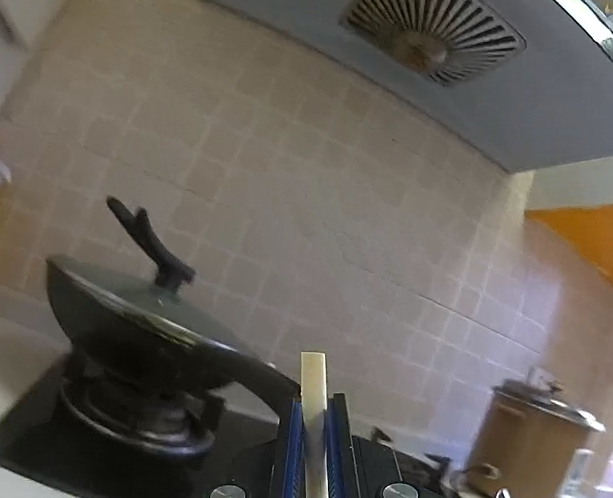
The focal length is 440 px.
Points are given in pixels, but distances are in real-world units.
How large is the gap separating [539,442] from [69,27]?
126.5 centimetres

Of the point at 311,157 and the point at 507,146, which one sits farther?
the point at 507,146

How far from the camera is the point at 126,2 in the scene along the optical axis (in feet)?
2.56

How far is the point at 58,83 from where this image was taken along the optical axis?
29.12 inches

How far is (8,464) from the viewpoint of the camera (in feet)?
0.90

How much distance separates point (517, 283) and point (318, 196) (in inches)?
23.29

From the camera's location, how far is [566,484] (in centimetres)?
66.2

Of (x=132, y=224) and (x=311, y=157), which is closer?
(x=132, y=224)

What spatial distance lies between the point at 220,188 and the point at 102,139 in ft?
0.84

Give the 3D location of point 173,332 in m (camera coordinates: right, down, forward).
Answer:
(-0.131, 0.079, 0.411)

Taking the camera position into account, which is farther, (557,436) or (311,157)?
(311,157)

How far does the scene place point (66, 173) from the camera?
0.75 meters

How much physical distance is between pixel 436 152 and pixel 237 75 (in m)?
0.49

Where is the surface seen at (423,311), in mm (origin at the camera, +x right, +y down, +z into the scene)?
(270, 141, 978)

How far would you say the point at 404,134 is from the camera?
3.191 feet

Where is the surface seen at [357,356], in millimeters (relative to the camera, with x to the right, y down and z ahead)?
(110, 232, 925)

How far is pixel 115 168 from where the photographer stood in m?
0.78

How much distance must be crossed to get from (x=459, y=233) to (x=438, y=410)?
43.7 centimetres

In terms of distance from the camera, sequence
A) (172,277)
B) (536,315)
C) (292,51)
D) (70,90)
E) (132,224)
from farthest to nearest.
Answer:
(536,315), (292,51), (70,90), (172,277), (132,224)

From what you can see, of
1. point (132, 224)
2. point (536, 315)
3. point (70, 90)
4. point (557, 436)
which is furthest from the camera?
point (536, 315)

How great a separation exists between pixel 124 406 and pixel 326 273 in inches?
20.52

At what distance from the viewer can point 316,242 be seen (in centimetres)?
90.3

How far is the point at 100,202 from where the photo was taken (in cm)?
77.0
